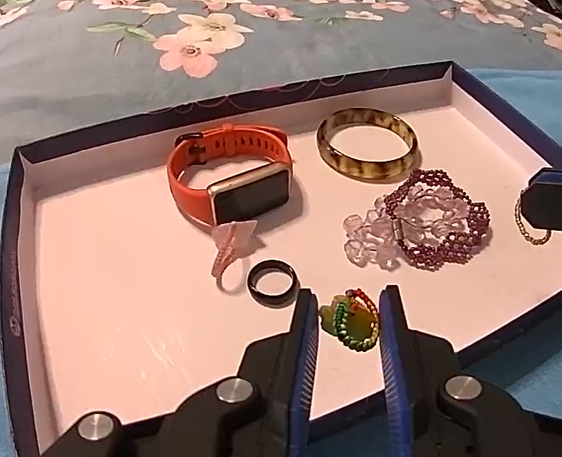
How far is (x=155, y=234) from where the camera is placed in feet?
0.74

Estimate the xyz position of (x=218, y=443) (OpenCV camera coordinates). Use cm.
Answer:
(-1.1, 3.6, 7.1)

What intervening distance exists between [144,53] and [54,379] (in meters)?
0.38

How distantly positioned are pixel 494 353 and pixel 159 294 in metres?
0.15

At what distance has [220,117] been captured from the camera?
0.857ft

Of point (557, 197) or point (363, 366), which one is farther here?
point (363, 366)

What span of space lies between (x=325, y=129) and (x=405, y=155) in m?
0.05

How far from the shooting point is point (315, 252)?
0.22m

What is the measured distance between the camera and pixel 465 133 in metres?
0.29

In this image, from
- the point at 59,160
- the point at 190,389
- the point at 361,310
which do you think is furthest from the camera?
the point at 59,160

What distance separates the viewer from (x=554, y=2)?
1.30 metres

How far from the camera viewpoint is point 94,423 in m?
0.07

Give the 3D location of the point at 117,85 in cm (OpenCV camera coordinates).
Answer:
(-16.7, -13.7, 42.2)

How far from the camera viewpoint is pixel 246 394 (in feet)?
0.27

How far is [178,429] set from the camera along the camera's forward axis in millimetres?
74

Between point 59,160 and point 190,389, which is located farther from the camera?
point 59,160
